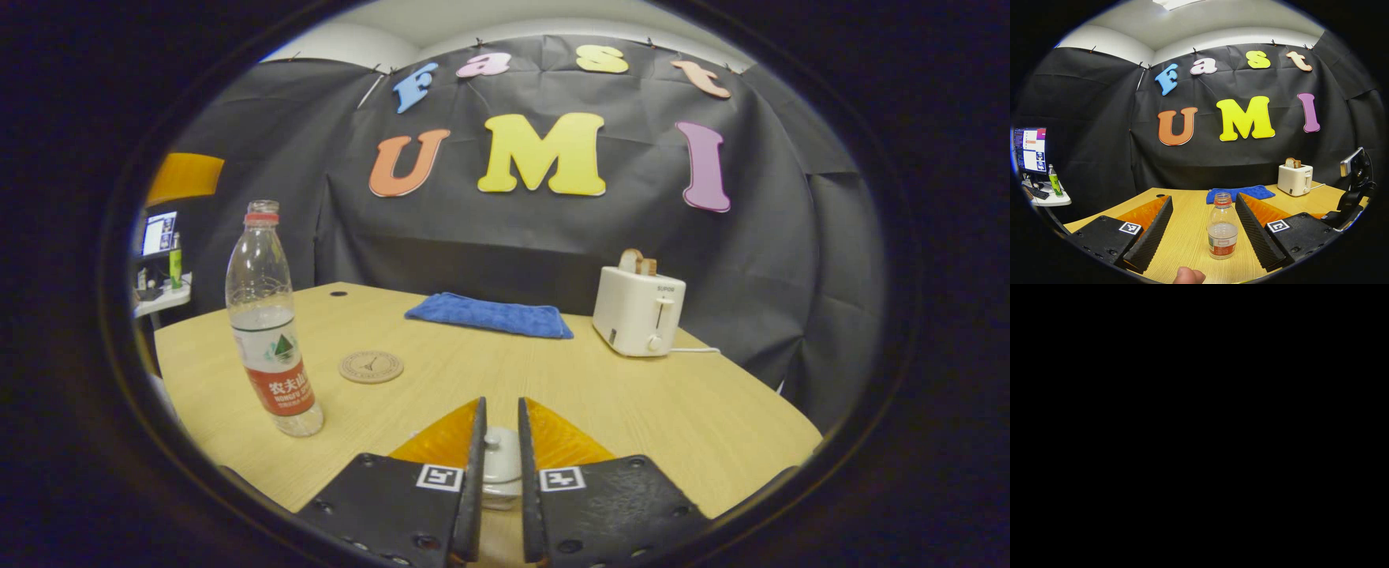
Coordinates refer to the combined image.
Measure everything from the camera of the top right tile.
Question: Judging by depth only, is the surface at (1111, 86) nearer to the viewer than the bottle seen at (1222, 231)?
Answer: No

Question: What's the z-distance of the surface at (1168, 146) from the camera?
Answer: Maybe 77.7cm.

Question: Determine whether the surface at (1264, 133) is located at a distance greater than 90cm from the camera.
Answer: No

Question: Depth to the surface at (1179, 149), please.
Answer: Maybe 75.4cm.

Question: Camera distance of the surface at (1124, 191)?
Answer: Estimated at 71.4cm.

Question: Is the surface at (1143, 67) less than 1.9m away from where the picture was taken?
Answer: Yes

